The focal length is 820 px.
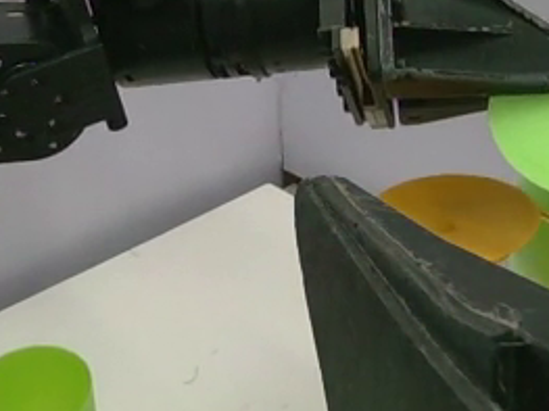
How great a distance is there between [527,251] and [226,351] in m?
0.46

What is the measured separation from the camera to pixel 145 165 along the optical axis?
37.24 inches

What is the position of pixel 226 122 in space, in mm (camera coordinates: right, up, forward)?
(-60, 102, 1002)

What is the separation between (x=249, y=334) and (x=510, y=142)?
0.52m

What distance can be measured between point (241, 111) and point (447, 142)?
0.860 ft

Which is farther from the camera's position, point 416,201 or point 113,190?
point 113,190

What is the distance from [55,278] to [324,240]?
32.78 inches

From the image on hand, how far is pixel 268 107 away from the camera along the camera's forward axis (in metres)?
1.04

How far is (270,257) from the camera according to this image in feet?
3.01

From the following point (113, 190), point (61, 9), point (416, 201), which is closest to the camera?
point (61, 9)

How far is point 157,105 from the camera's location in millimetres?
921

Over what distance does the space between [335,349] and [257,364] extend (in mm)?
659

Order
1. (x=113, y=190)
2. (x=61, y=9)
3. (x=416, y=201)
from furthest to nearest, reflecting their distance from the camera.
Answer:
1. (x=113, y=190)
2. (x=416, y=201)
3. (x=61, y=9)

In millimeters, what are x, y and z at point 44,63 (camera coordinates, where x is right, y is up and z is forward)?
(-97, 60, 336)

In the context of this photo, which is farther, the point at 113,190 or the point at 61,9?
the point at 113,190

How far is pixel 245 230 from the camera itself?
0.97m

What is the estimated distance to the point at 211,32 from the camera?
354 millimetres

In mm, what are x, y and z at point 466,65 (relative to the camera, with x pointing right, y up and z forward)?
(74, 56, 333)

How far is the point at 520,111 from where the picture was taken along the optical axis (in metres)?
0.34

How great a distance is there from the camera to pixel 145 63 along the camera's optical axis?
14.48 inches

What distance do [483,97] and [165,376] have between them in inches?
19.84

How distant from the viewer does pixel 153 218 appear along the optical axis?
0.99m

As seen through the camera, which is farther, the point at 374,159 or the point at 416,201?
the point at 374,159
